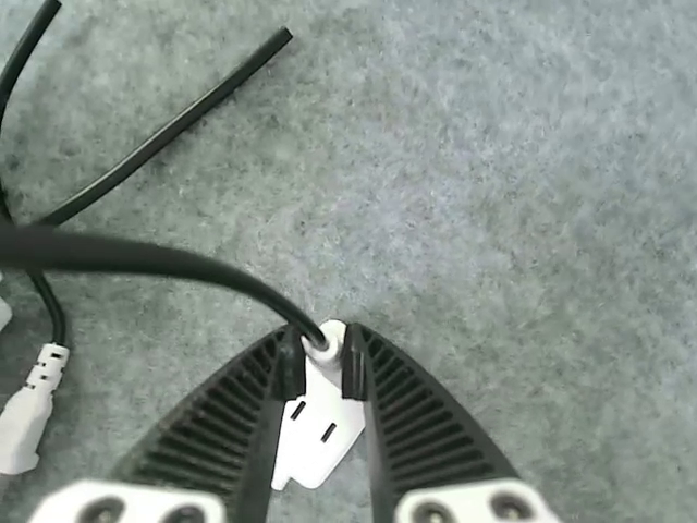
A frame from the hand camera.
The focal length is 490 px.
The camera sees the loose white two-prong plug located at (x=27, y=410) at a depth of 16.0 cm.
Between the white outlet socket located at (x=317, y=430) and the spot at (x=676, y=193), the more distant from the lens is the spot at (x=676, y=193).
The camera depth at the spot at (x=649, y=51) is 20.7 cm.
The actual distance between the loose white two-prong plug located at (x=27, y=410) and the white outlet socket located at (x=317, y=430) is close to 9.4 cm.
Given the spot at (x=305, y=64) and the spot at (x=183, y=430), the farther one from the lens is the spot at (x=305, y=64).
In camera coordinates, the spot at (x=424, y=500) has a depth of 7.5 cm.
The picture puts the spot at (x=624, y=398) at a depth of 19.1 cm.
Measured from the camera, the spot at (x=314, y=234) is 18.7 cm away.
